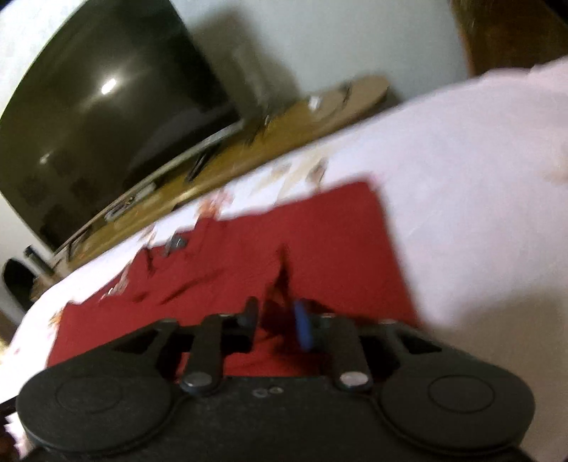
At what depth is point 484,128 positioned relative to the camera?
22.1 centimetres

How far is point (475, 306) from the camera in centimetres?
12.4

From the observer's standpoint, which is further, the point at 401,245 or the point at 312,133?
the point at 312,133

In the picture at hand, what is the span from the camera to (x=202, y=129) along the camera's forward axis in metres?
0.768

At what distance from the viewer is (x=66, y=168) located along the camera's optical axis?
2.493 ft

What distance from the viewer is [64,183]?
0.795 m

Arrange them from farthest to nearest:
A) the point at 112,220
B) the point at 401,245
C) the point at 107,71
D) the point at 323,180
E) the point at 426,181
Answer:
1. the point at 112,220
2. the point at 107,71
3. the point at 323,180
4. the point at 426,181
5. the point at 401,245

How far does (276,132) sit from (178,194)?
35.5cm

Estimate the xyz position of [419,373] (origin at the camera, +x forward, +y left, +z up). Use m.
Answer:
(0.055, -0.037, -0.034)

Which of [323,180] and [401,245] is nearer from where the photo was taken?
[401,245]

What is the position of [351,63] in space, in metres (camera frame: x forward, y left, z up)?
(0.875, -0.302, 0.725)

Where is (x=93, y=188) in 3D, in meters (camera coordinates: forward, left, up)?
(0.837, 0.718, 0.206)

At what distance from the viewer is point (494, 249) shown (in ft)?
0.456

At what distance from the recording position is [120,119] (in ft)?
2.281

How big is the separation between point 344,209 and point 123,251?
0.404 m

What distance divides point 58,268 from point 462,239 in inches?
59.35

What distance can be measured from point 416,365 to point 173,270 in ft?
0.891

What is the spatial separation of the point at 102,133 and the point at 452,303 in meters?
1.006

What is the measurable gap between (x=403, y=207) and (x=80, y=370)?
23.2 centimetres

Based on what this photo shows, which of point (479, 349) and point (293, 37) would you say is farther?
point (293, 37)

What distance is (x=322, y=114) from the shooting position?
0.730 metres

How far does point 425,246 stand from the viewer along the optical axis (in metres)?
0.171

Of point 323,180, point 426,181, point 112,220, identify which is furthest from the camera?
point 112,220
